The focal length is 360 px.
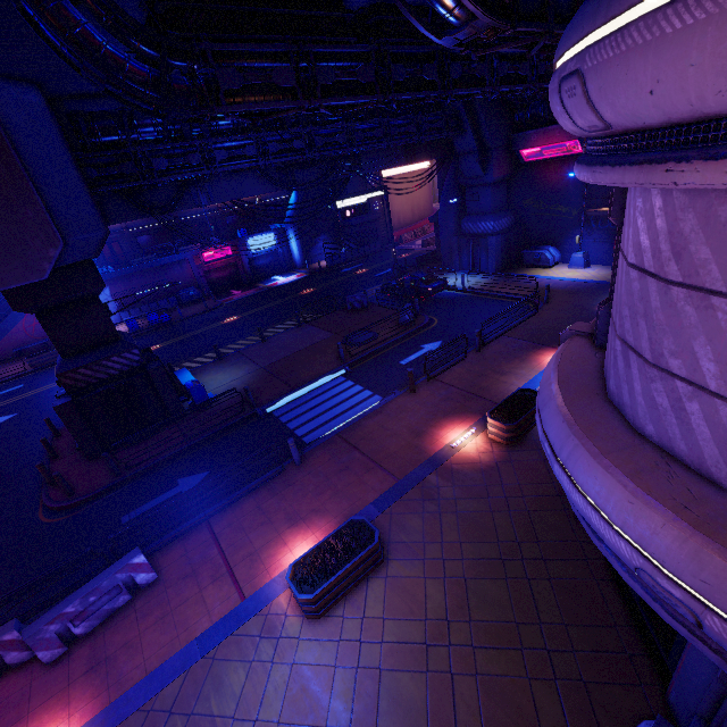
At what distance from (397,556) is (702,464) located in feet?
22.1

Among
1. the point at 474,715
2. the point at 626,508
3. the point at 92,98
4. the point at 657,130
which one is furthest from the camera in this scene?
the point at 92,98

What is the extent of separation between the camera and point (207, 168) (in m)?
15.4

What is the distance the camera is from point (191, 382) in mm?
17188

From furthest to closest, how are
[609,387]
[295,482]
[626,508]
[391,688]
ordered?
[295,482] > [391,688] > [609,387] > [626,508]

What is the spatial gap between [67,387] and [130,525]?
8017 mm

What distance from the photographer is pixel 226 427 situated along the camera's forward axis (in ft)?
50.7

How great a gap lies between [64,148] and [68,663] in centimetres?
1507

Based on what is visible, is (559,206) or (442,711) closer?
(442,711)

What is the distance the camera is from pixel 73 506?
42.3 ft

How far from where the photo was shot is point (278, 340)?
23.3 metres

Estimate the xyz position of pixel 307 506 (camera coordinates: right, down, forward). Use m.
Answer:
(-1.67, 4.23, 10.77)

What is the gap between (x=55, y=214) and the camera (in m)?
11.8

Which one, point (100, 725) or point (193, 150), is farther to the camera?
point (193, 150)

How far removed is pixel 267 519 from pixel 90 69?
11.0 metres

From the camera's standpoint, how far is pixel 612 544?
13.8 ft

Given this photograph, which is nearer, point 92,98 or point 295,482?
point 295,482

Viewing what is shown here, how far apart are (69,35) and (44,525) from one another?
14.0m

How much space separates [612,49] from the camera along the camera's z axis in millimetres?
2795

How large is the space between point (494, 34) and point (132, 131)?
51.3 feet

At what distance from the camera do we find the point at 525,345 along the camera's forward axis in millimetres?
16844

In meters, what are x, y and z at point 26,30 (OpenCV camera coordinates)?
(-7.96, -7.87, 8.59)

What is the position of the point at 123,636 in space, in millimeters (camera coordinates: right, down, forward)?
(-5520, 6277, 8352)
